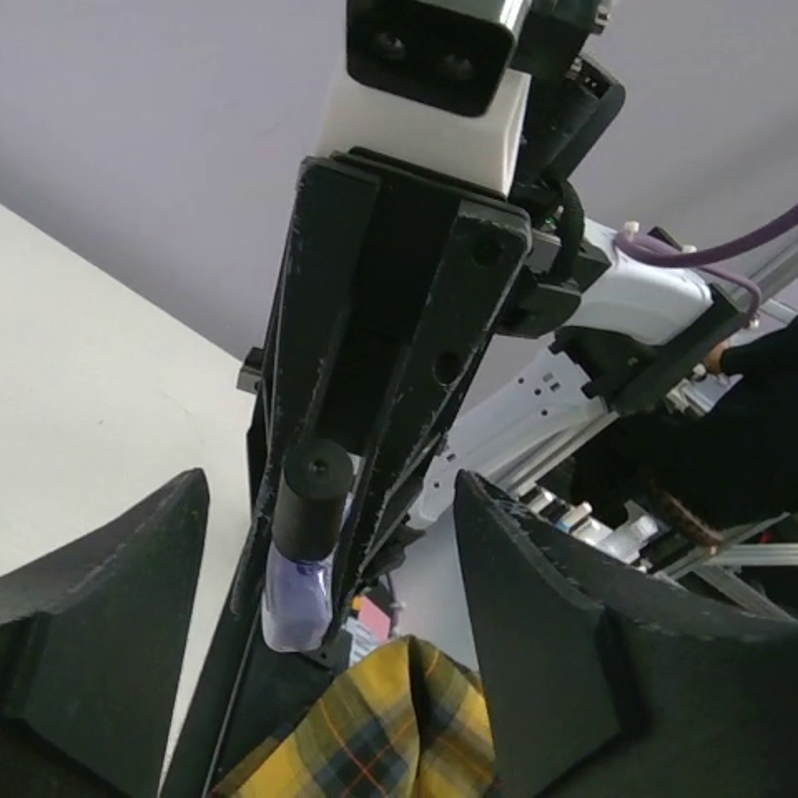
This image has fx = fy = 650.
the small purple bottle @ column 316, row 472 camera depth: 13cm
